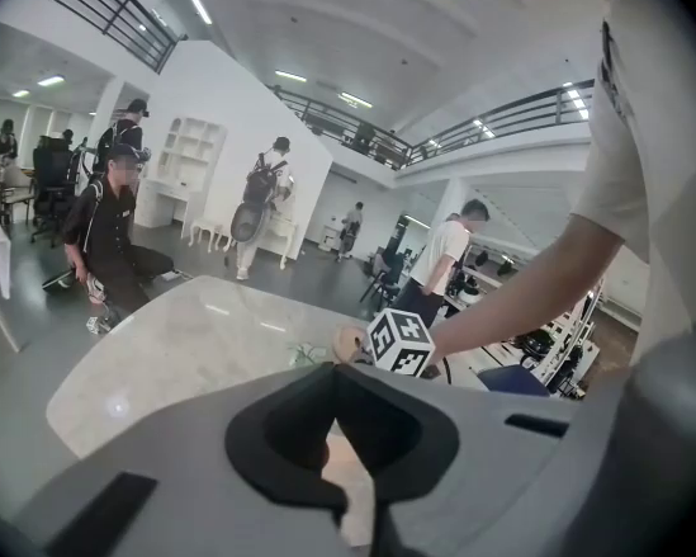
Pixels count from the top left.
From where this photo was taken, how far away is pixel (164, 315)?
0.32 m.
Of the two, pixel (341, 207) and pixel (197, 352), which one is farther back?
Pixel (341, 207).
In this picture, how far from the camera is pixel (359, 142)?
4.20 m.
Not the pixel distance, the real one: how far is pixel (348, 207) from pixel (341, 207)?
0.18 m.
In this picture, how far from the camera is pixel (348, 207)?
5.18 m.
